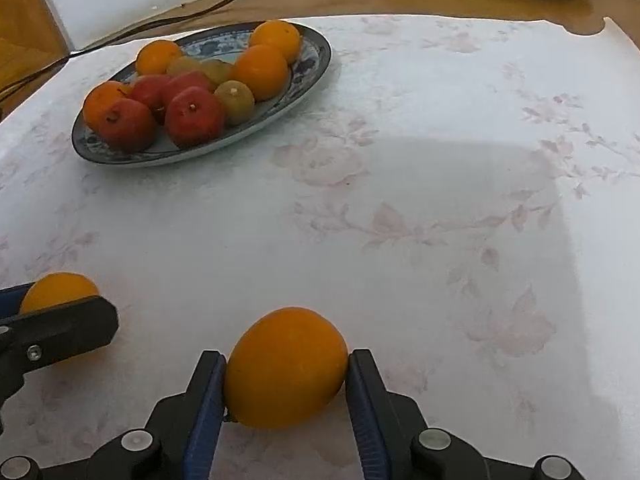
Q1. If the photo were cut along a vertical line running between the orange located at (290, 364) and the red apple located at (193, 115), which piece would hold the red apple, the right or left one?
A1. left

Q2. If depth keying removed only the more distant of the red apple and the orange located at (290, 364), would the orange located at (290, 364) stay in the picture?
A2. yes

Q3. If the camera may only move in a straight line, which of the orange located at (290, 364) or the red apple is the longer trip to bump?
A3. the red apple

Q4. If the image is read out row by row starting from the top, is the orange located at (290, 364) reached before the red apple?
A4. no

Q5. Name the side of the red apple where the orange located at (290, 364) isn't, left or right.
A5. left

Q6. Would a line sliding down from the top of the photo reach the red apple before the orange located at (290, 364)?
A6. yes

